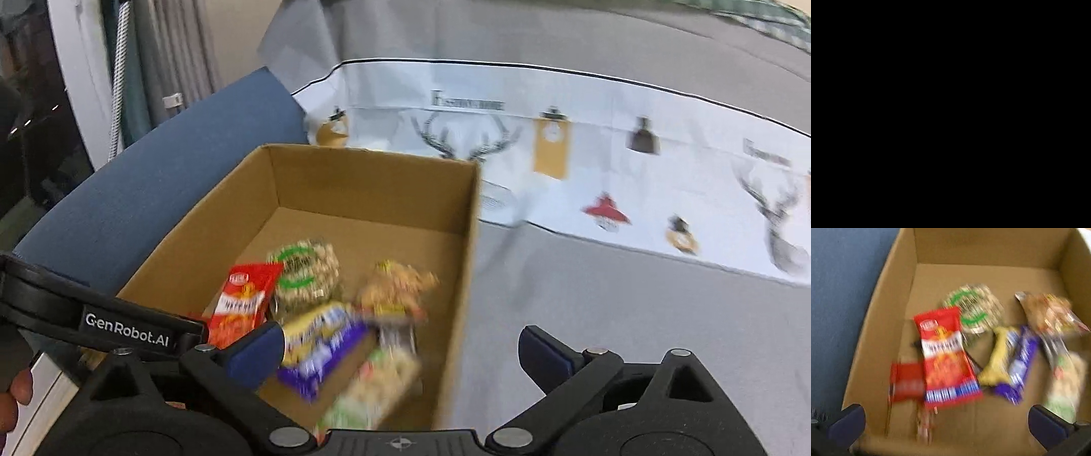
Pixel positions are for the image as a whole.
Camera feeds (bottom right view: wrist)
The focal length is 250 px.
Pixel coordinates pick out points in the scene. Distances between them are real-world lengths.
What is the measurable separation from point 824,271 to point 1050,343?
1.004 feet

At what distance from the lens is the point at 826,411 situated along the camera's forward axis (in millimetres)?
219

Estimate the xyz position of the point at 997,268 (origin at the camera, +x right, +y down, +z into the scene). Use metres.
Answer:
(0.082, -0.128, 0.425)

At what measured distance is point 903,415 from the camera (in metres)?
0.29

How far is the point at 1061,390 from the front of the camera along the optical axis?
263 mm

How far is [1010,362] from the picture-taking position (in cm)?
30.1

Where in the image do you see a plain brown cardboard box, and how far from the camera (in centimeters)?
(989, 234), 38.0 centimeters

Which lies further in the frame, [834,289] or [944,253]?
[944,253]

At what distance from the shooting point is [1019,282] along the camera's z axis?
1.327 ft

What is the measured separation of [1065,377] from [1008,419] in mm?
84

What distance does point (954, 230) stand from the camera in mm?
380

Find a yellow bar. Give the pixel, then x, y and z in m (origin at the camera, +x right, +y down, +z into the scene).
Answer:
[997,357], at (0.054, 0.017, 0.289)

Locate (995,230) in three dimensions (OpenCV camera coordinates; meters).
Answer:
(0.072, -0.179, 0.372)

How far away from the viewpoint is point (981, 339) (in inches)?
13.76

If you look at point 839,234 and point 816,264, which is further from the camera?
point 839,234

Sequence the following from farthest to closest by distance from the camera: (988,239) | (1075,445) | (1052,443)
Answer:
(988,239), (1052,443), (1075,445)

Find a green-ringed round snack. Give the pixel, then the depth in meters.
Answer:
(974, 310), 0.343 meters

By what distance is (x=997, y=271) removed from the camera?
0.42 metres

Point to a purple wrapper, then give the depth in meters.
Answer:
[1020, 364], 0.296 meters

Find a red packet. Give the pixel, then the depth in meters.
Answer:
(945, 360), 0.295 meters

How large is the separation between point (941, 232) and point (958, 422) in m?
0.29

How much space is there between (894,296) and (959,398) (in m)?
0.16
